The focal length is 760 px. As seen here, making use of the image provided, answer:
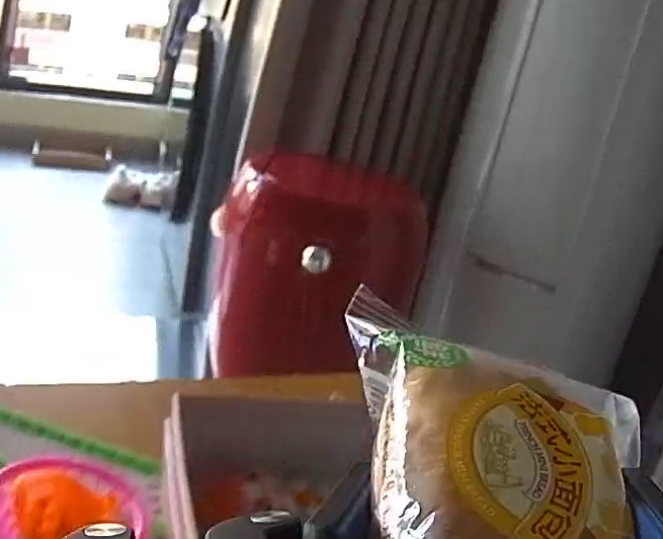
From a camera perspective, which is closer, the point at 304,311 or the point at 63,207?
the point at 304,311

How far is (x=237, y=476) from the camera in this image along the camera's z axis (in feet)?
1.166

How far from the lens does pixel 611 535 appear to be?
0.365ft

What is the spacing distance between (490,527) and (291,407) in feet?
0.846

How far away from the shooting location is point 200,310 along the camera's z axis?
1634mm

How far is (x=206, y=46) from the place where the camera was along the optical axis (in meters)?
1.590

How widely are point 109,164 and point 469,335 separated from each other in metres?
1.828

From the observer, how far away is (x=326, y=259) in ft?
2.694

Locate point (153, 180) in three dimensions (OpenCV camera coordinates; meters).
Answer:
(-0.571, -0.278, 2.352)

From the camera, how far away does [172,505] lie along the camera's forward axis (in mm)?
316

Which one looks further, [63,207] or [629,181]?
[63,207]

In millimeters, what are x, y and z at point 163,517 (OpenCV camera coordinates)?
(-88, 122, 362)

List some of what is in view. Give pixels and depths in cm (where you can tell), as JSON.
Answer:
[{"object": "wrapped bread bun", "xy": [503, 525], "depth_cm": 11.0}, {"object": "open cardboard box", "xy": [250, 434], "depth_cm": 35.7}, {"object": "pink basket", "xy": [63, 515]}]

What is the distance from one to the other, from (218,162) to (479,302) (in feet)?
2.252

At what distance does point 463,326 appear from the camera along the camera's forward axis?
1.095m

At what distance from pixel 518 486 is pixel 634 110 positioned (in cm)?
92.4

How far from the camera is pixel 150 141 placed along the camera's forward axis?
2.743 meters
